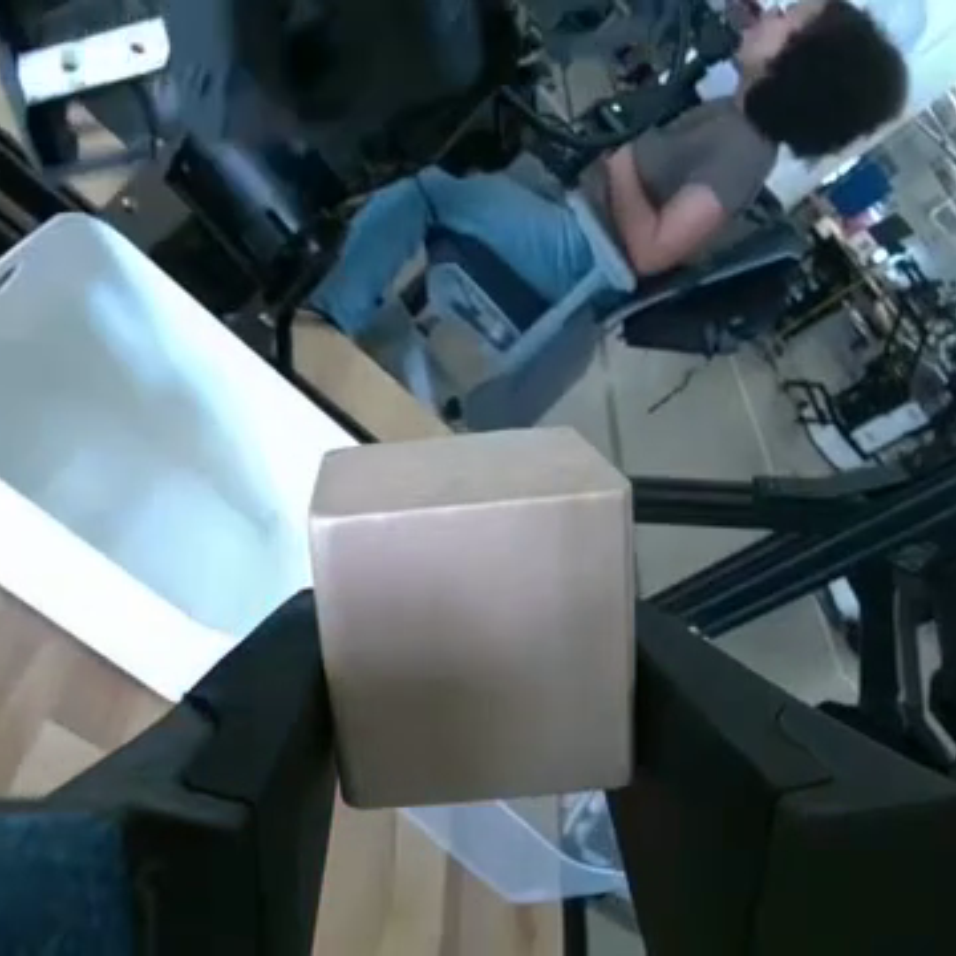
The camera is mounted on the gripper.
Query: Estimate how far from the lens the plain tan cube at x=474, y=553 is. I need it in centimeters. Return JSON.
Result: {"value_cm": 8.4}
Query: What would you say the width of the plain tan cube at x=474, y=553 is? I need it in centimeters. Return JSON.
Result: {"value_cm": 3.1}
